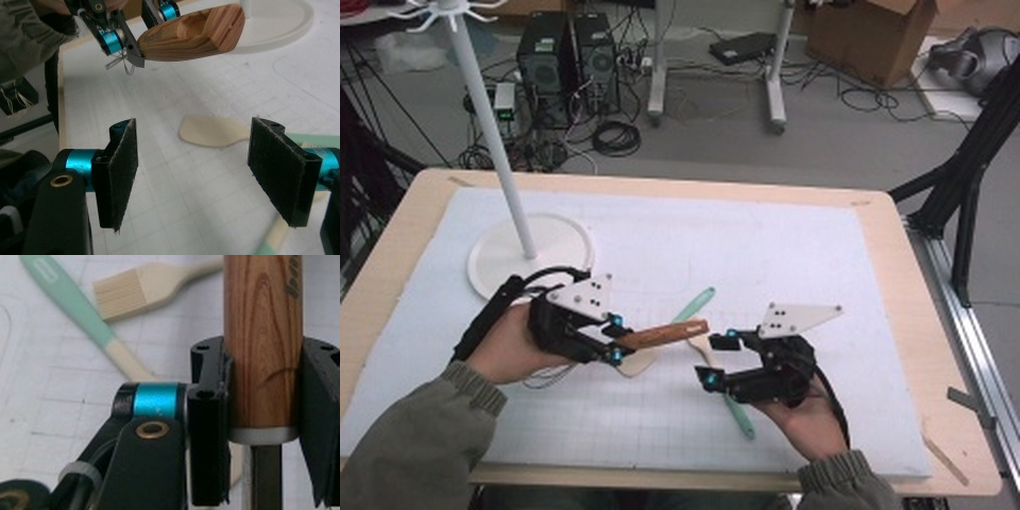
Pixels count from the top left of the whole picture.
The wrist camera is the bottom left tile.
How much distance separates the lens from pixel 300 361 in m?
0.079

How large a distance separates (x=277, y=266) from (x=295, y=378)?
24 mm

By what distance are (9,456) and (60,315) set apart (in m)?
0.087

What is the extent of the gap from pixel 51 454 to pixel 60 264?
127 mm

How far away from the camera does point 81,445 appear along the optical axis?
0.700ft

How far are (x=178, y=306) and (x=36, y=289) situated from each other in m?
0.096

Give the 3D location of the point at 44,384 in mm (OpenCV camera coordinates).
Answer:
(-70, 0, 232)

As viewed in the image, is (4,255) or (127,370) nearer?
(127,370)

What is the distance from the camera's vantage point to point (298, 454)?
0.190m

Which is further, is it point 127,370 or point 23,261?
point 23,261

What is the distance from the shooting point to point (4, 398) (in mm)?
233

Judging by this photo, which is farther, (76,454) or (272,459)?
(76,454)

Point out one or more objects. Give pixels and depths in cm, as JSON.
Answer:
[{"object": "mint-handled pastry brush", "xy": [152, 287], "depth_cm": 23.4}]

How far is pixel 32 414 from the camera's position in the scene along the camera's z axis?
0.226 meters

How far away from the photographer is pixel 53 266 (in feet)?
0.834

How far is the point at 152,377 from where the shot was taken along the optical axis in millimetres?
219

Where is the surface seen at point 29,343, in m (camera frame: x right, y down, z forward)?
(-0.084, -0.024, 0.244)

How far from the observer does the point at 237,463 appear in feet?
0.631
